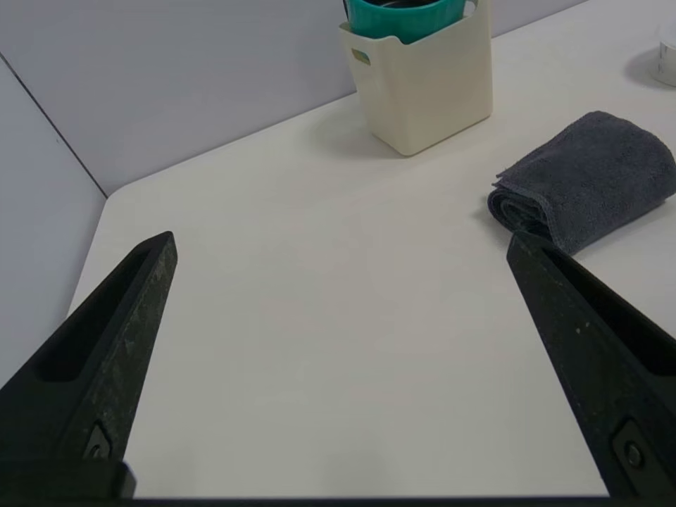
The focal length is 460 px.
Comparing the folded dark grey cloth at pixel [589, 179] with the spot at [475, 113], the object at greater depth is the spot at [475, 113].
